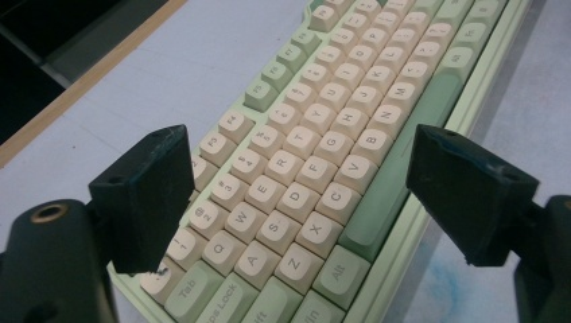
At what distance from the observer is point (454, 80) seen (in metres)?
0.164

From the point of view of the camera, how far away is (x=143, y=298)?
148 millimetres

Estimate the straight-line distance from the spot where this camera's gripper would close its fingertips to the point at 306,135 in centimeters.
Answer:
6.4

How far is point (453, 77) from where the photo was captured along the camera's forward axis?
6.49 inches

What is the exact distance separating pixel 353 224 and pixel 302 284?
0.036m

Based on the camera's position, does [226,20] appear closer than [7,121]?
Yes

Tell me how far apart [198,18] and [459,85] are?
324 mm

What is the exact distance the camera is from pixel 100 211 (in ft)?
0.230

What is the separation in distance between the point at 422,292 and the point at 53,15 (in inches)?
66.88

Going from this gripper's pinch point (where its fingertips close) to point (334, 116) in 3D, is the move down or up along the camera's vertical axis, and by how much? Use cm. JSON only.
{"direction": "up", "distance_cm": 2.3}

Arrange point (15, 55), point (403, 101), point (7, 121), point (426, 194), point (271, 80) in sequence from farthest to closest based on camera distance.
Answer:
point (7, 121) → point (15, 55) → point (271, 80) → point (403, 101) → point (426, 194)

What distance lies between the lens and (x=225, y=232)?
15.5cm

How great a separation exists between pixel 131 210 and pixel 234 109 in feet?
0.460

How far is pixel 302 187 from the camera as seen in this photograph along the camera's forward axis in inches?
6.00

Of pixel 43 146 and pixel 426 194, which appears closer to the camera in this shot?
pixel 426 194

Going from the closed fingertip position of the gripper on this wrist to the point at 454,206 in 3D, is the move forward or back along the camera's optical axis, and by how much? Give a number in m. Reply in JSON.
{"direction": "back", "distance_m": 0.025}

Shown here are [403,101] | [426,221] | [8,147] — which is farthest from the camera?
[8,147]

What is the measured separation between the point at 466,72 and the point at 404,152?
6.9 centimetres

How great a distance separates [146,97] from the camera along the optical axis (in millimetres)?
304

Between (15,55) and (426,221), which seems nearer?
(426,221)

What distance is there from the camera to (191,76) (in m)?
0.300

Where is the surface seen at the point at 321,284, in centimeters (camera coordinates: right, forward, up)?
(1.5, 12.6, -5.3)

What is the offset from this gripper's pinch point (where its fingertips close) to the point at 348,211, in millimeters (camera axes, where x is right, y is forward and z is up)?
(25, 34, -29)

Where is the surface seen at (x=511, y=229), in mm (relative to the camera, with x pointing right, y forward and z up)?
(55, 71, -16)

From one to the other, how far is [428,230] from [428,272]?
0.070 feet

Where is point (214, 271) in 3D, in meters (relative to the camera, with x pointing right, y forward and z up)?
(-0.036, 0.147, -0.055)

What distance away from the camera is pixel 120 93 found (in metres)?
0.324
